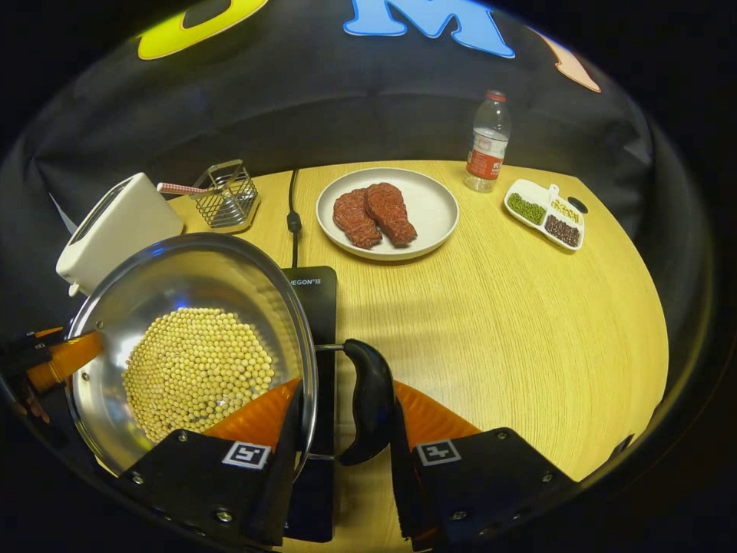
Between the spot at (329, 176) and the spot at (423, 313), the object deeper in the scene is the spot at (329, 176).
As far as I can tell, the spot at (524, 293) is 277 mm from the camera.
distance from the spot at (524, 293) to the spot at (329, 176) is roughly 398 mm
As the crow flies, the spot at (382, 144) to the spot at (423, 313) is 385 mm.
From the lens, the spot at (382, 144) is about 434 mm away.
Relative to the camera, the spot at (260, 168) sits at a depth of 439 mm.
The z-distance from the camera to the spot at (376, 112) is 368 mm.
The camera sees the spot at (382, 247) at a depth of 322 mm.
